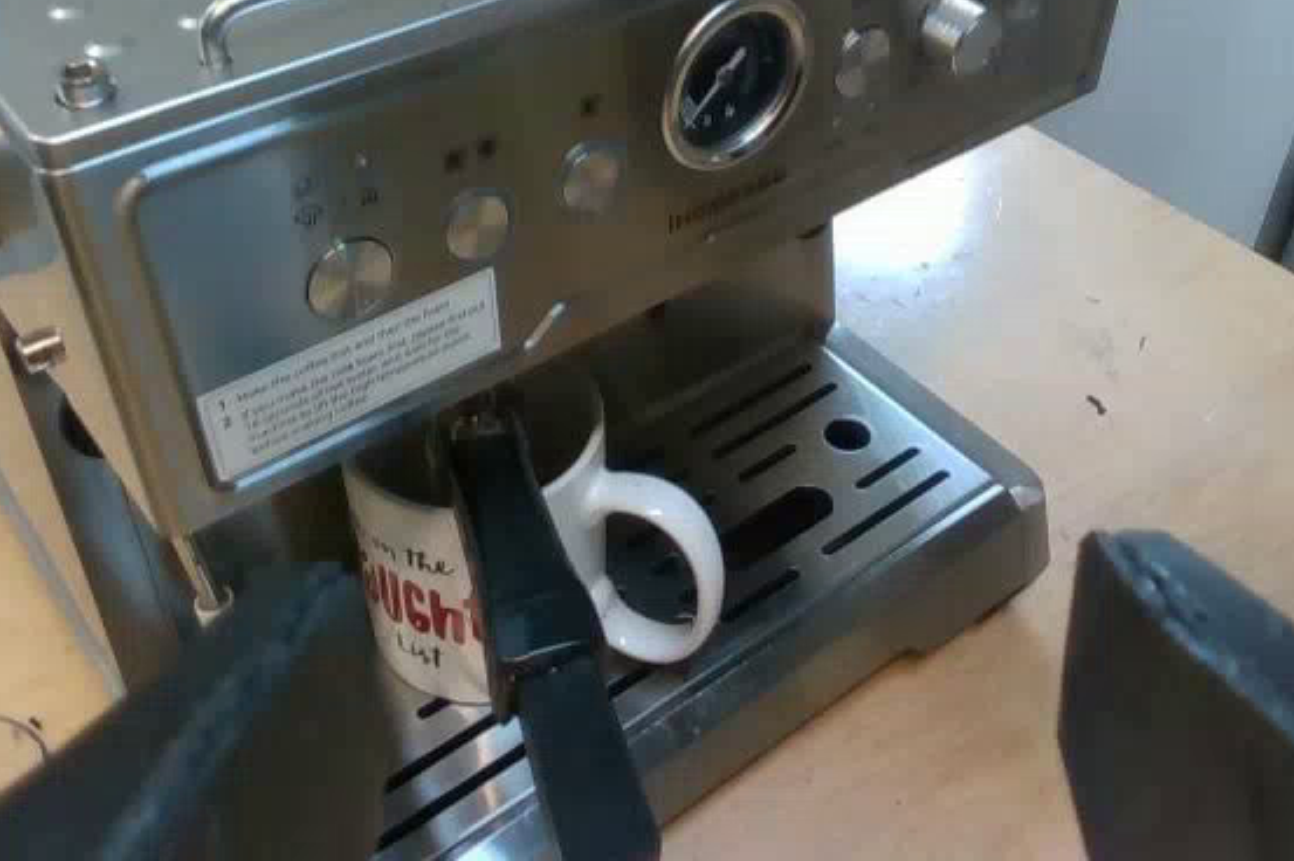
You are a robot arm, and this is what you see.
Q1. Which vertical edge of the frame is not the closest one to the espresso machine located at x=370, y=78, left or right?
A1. Right.

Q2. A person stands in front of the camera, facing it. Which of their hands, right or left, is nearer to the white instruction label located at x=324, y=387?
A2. Right.

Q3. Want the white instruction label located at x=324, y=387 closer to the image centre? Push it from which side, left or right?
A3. Left.

